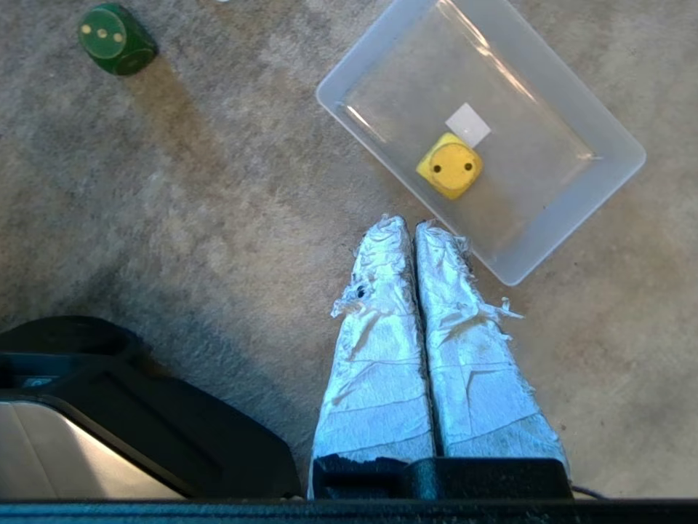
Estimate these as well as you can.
Input: Is pixel x=389, y=127 less than 210 millimetres from the camera?
Output: No
Input: Tell me the distance from the viewpoint to pixel x=552, y=239. Tell me briefly.
Output: The camera is separated from pixel x=552, y=239 by 443 millimetres.
Input: Is pixel x=639, y=431 less than 900 millimetres from the camera?
Output: Yes
Input: I'm trying to figure out if pixel x=44, y=312 or pixel x=417, y=62 is closer to the camera. Which? Tell me briefly.
Output: Out of pixel x=44, y=312 and pixel x=417, y=62, closest to the camera is pixel x=417, y=62.
